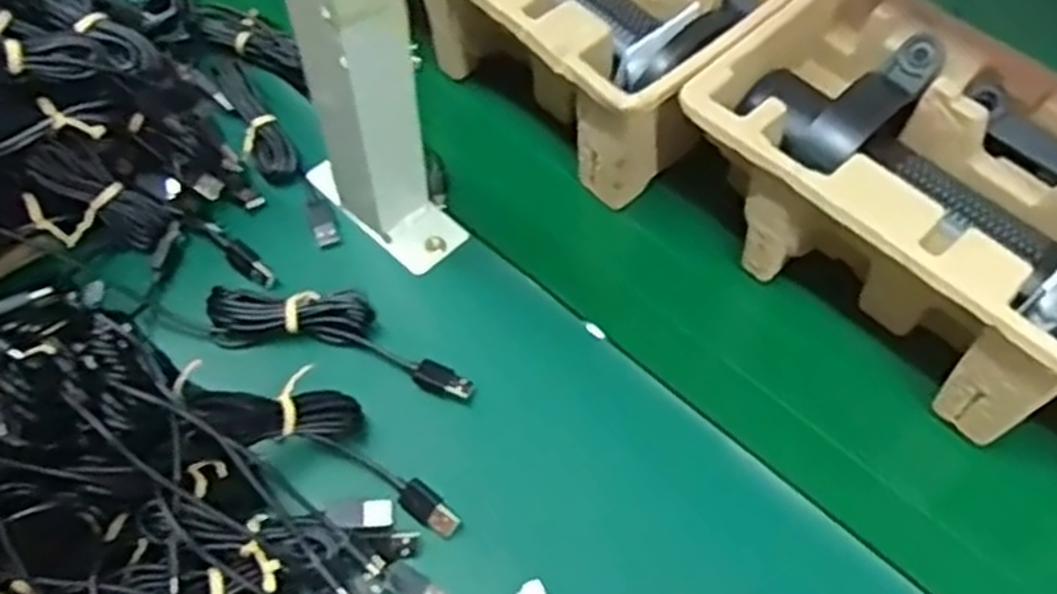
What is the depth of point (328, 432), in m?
0.434
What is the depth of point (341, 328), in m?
0.476
